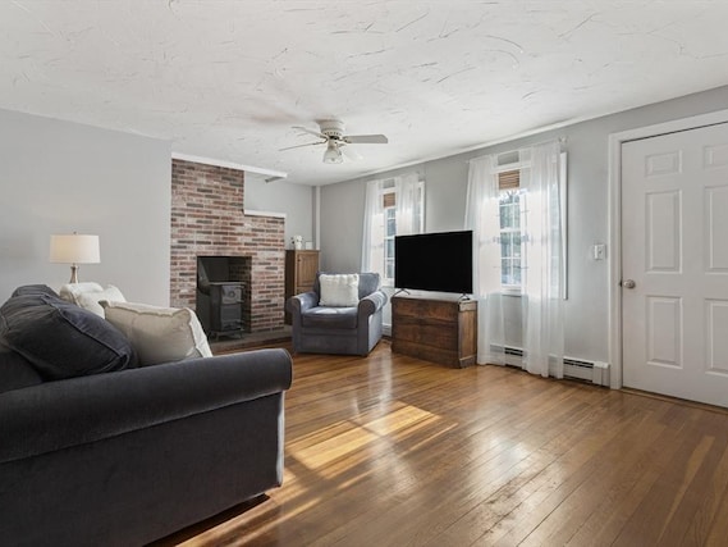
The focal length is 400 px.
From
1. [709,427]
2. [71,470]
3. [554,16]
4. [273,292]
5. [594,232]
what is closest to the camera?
[71,470]

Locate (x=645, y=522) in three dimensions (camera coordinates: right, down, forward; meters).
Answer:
(1.20, 1.05, 1.65)

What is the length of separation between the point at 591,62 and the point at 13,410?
11.3 feet

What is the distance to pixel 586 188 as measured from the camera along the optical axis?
3.63 metres

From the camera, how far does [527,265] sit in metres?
4.02

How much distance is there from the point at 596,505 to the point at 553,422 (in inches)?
38.7

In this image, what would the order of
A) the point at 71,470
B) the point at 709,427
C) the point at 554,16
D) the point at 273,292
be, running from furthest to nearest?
the point at 273,292, the point at 709,427, the point at 554,16, the point at 71,470

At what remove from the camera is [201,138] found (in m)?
4.44

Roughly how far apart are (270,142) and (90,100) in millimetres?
1664

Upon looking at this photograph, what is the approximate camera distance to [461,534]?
159 cm

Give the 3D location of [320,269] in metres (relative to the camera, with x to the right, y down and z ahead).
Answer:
(-0.74, -0.07, 6.92)

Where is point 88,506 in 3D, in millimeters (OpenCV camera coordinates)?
(-929, 788, 1381)

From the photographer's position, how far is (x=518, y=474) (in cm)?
204

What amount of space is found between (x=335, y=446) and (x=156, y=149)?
3.77m

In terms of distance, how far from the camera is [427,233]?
4.92 m

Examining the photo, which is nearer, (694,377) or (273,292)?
(694,377)

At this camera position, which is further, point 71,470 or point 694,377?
point 694,377

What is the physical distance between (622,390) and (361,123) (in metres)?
3.39

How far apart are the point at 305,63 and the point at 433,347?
305cm

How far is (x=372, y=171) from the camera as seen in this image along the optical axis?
5.87 metres

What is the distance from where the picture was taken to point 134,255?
429 cm

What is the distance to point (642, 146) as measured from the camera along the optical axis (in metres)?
3.30

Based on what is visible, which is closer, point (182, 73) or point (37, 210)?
point (182, 73)
